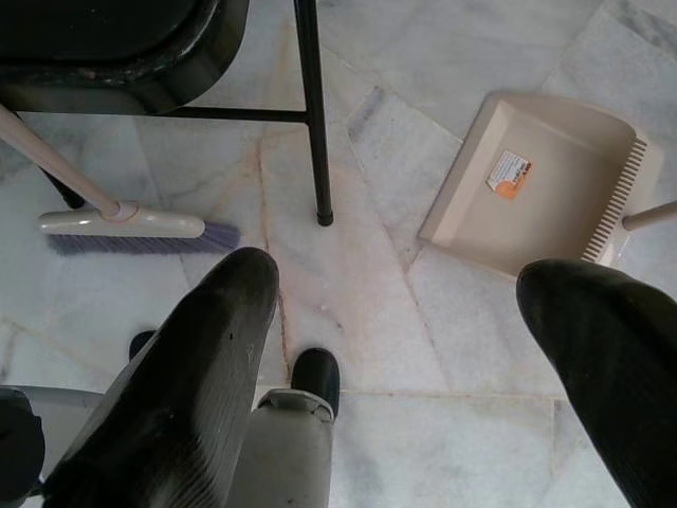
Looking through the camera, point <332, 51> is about 69 cm away.
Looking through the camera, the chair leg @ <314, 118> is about 49 cm away.
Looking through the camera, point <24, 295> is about 69 cm away.
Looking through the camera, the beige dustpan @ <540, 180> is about 63 cm away.
